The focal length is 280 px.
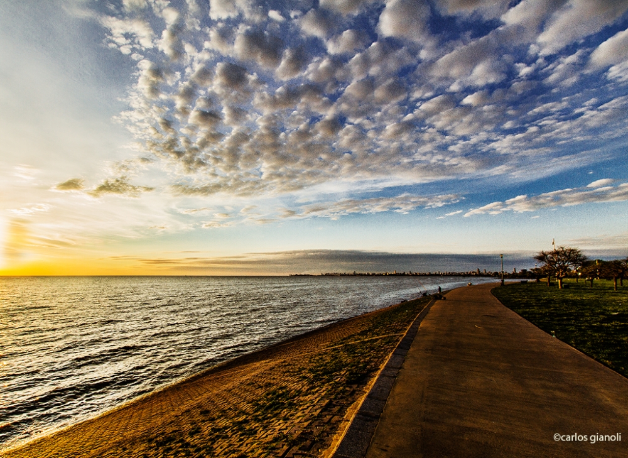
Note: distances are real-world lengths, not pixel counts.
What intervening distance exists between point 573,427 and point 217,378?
13101 millimetres

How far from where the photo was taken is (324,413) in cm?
585

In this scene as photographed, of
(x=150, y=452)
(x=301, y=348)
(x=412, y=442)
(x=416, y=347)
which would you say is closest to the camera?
(x=412, y=442)

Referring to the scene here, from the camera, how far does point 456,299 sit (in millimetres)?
26656

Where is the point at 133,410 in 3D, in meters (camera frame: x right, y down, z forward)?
(-7.17, 7.21, 11.02)

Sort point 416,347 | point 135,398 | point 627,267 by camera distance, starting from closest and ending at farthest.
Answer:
point 416,347 < point 135,398 < point 627,267

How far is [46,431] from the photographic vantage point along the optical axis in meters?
10.0

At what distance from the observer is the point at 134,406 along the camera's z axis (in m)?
11.5

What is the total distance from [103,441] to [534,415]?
11540 millimetres

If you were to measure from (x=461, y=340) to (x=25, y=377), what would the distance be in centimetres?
2170

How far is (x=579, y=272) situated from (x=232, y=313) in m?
83.3

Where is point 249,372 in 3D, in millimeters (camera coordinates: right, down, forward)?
(-3009, 6721, 12969)

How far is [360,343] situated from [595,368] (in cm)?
808

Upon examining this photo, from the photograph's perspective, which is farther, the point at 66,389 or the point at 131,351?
the point at 131,351

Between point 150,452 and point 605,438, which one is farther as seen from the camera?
point 150,452

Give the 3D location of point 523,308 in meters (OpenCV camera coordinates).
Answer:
(14.66, 5.58, 19.42)

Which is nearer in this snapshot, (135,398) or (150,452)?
(150,452)

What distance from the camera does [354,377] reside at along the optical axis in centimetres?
778

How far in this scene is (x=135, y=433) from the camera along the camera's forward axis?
8656mm

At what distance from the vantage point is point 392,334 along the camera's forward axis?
13.4m

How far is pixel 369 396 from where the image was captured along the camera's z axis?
5.98m

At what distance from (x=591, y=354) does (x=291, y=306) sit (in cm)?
3670

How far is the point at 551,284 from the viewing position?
51.5m
